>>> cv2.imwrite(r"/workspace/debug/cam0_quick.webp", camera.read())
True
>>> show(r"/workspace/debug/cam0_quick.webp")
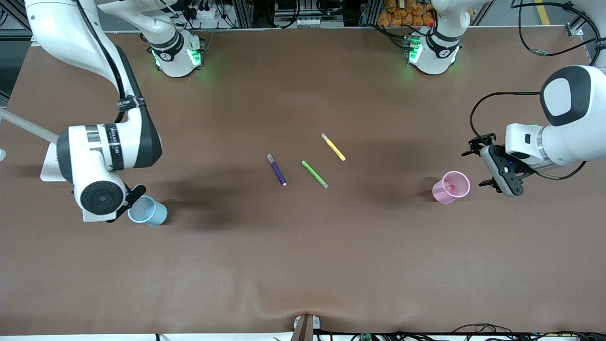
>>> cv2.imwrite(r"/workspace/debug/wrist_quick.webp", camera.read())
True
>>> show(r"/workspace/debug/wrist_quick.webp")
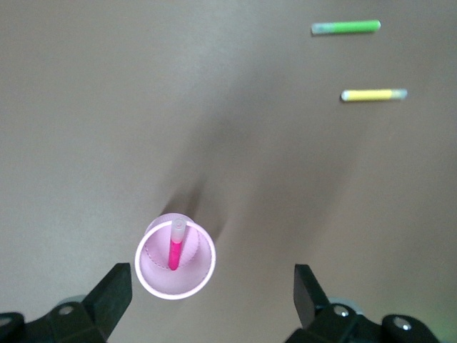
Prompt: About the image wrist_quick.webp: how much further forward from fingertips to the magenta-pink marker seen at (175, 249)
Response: 17.0 centimetres

